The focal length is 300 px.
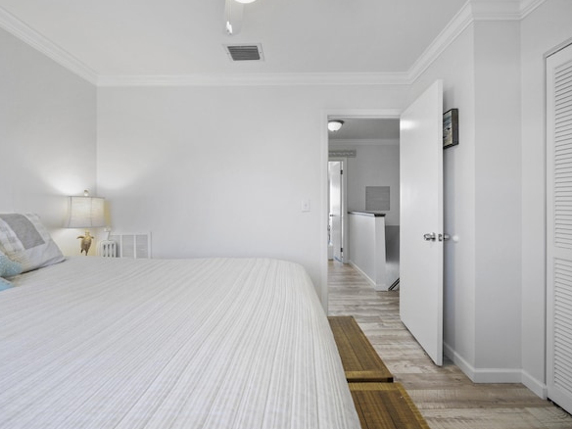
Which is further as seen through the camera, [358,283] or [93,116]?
[358,283]

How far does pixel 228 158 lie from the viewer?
298cm

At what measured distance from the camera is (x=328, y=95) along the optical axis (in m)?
2.94

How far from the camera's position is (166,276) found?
1.65 meters

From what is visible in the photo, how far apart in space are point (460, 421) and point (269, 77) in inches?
118

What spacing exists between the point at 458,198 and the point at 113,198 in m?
3.12

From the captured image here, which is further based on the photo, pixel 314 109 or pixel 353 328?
pixel 314 109

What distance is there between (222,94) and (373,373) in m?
2.71

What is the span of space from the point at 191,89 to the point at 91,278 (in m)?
2.10

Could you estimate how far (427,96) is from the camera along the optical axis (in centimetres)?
228

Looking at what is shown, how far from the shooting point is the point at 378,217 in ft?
14.3

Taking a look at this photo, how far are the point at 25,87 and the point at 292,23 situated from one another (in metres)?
2.00

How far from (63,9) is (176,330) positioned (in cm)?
230

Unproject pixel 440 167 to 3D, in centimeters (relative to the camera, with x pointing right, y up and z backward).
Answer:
(110, 33, -212)

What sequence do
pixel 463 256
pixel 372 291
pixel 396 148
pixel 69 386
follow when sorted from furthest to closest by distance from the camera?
pixel 396 148 → pixel 372 291 → pixel 463 256 → pixel 69 386

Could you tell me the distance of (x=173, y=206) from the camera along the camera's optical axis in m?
3.01

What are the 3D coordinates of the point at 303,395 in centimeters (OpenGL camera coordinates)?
(4, -38, -63)

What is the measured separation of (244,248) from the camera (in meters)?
2.99

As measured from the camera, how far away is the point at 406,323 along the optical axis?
281cm

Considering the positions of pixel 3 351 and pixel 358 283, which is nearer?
pixel 3 351

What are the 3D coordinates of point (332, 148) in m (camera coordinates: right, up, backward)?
(0.95, 1.35, -6.04)

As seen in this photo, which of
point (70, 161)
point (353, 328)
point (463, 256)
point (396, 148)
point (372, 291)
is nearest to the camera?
point (353, 328)

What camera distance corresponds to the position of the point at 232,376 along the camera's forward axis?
26.6 inches
